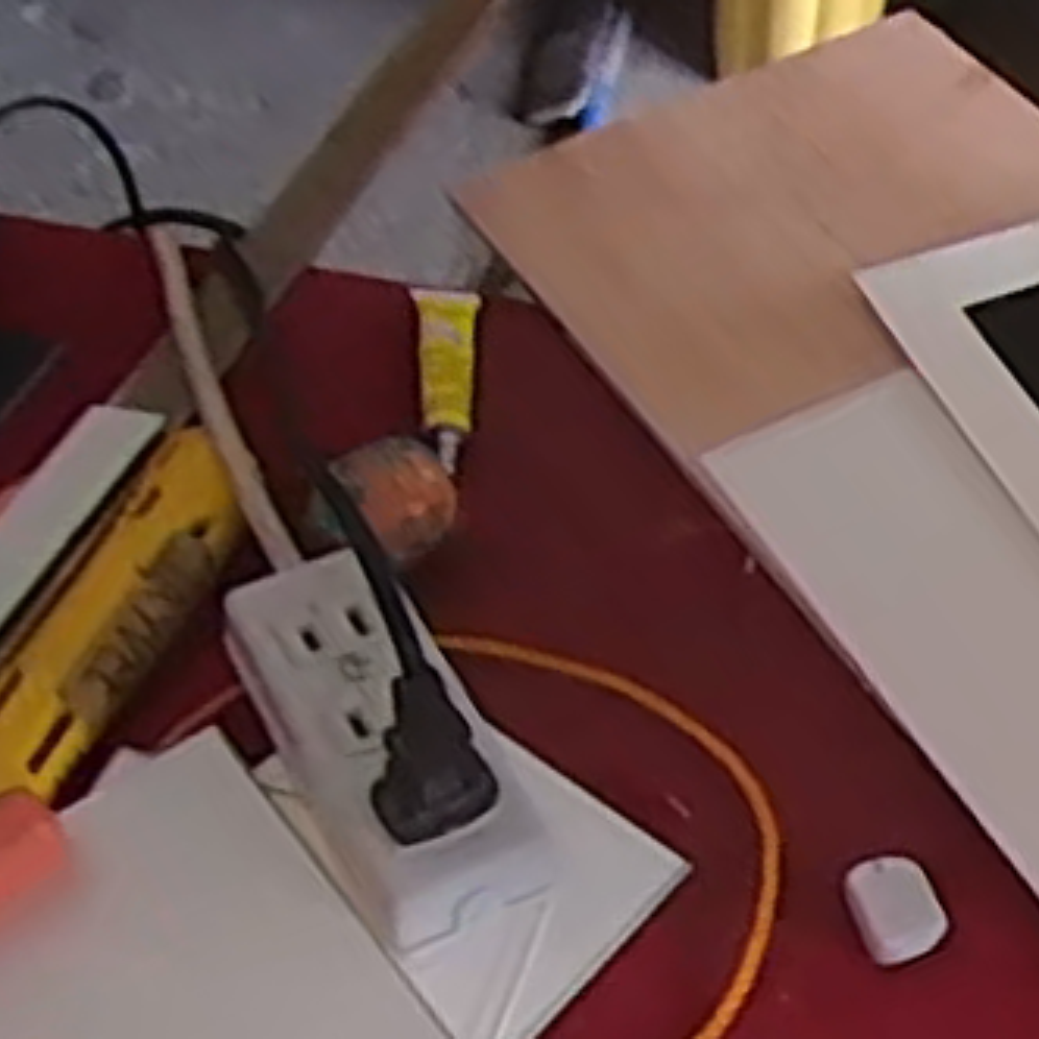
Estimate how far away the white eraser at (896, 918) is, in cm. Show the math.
Endpoints: (873, 856), (918, 959)
Real size ≈ 2.7 cm
Size in the image = √((918 - 873)² + (959 - 856)²) = 112 px
Focal length ≈ 1790 px
Depth = focal length · real size / size in the image = 1790 · 2.7 / 112 = 43.2 cm
